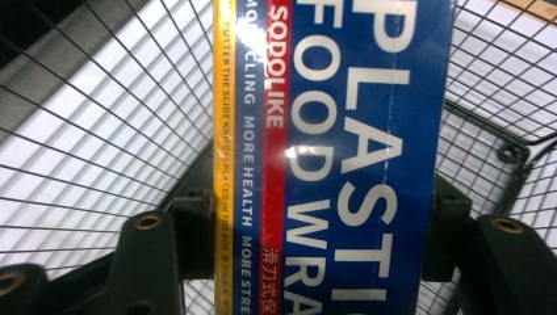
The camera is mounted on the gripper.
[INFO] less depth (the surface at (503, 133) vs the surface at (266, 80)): surface at (266, 80)
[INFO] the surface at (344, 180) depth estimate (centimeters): 6.5
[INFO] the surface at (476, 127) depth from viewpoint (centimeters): 21.9
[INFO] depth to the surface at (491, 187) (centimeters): 20.4
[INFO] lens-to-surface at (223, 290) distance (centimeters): 7.1
